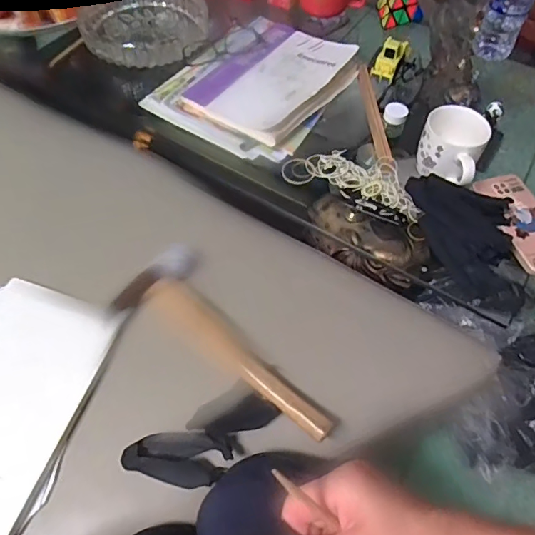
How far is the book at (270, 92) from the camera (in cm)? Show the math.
Endpoints: (181, 100), (357, 46)
Actual size ≈ 30.2 cm
Size in the image = √((357 − 181)² + (100 − 46)²) = 184 px
Focal length ≈ 480 px
Depth = focal length × actual size ÷ size in the image = 480 × 30.2 ÷ 184 = 78.8 cm
